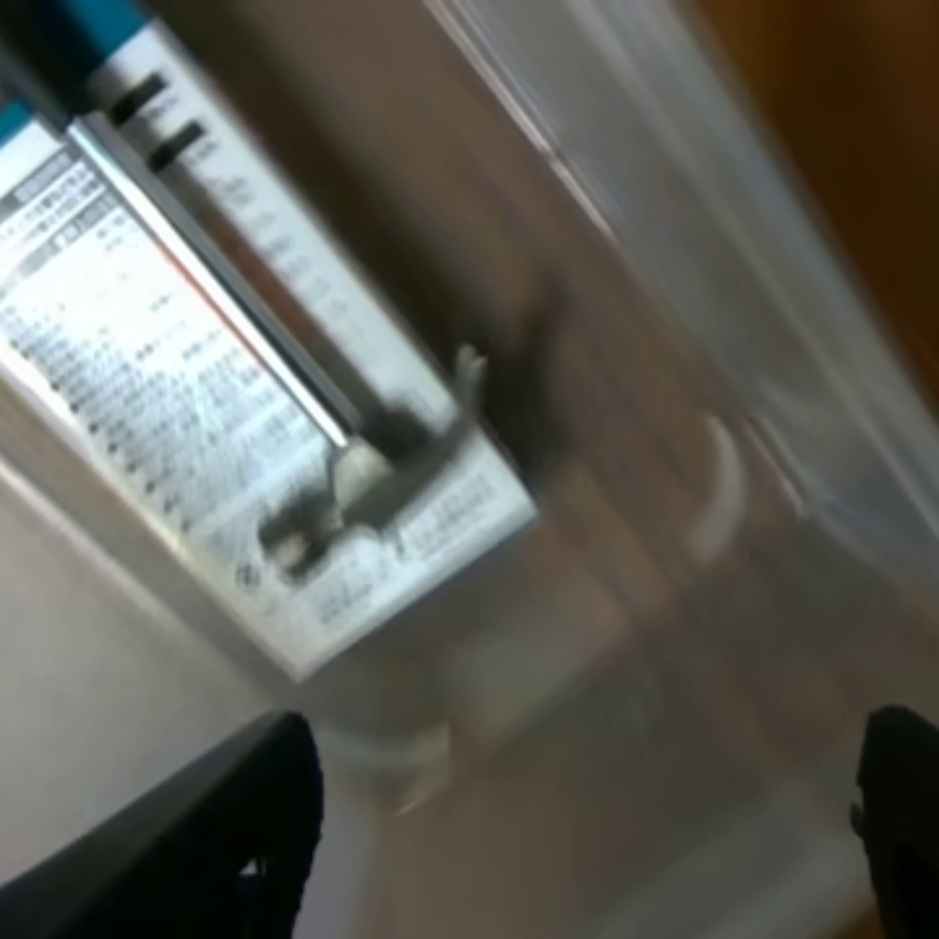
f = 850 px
- required lateral move for the black tool handle @ (22, 37): Left
- approach-axis distance from the jaw tips to the black tool handle @ (22, 37): 110 mm
- Tool tip up/down in camera frame to the black tool handle @ (22, 37): Up
